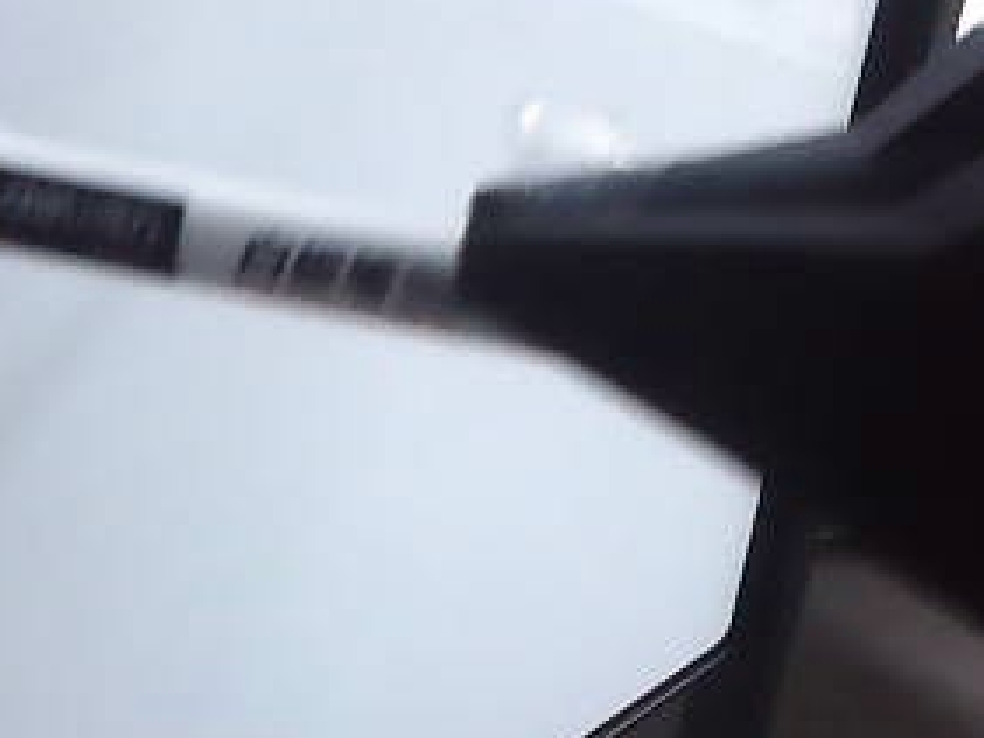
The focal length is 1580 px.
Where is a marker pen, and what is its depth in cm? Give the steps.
Pixel: (36, 194)
Edge pixels: (129, 269), (152, 166)
Span in the image = √((152 - 129)² + (269 - 166)²) = 106 px
True span ≈ 1.4 cm
Depth = focal length · true span / span in the image = 1580 · 1.4 / 106 = 20.9 cm
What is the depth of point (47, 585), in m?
0.414
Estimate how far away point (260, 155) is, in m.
0.395
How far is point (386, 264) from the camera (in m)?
0.214
